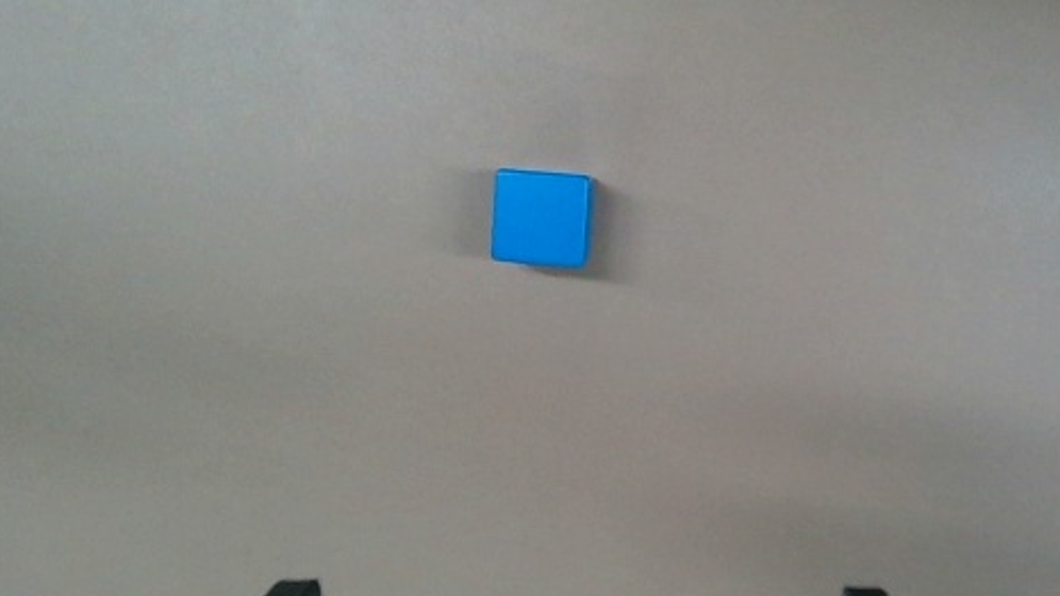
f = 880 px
Set the gripper width for the blue block: how wide is it? Round it. Reply in plain English.
=> Around 5 centimetres across.
What depth would a depth sensor at the camera report for the blue block? Round it. Reply in plain English.
=> That's 46 centimetres.
